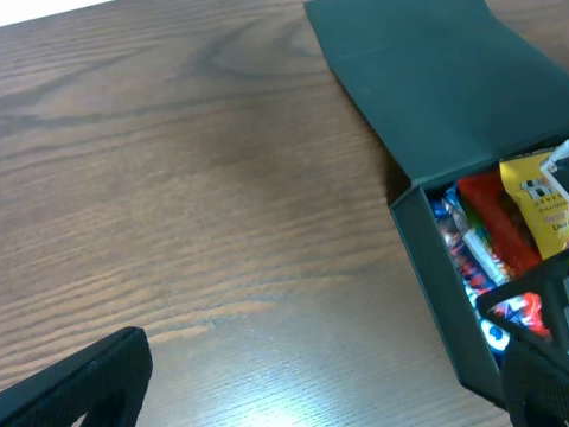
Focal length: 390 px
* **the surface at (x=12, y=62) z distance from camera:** 0.409 m
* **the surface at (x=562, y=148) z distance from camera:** 0.205 m
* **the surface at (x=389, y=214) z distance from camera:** 0.373 m
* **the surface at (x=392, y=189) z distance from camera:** 0.378 m
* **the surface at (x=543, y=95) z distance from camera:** 0.324 m
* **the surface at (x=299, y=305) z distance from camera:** 0.357 m
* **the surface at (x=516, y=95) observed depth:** 0.329 m
